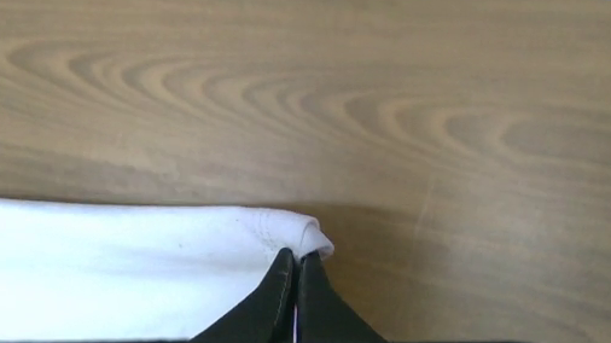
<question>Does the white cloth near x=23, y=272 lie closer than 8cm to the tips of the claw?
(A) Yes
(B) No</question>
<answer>B</answer>
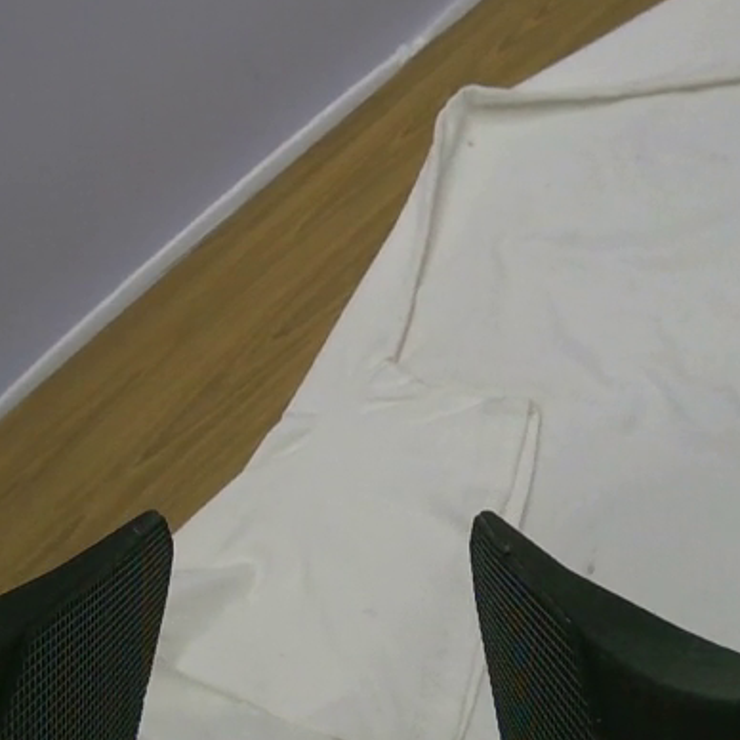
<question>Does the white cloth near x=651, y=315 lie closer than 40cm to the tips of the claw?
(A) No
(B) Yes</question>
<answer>B</answer>
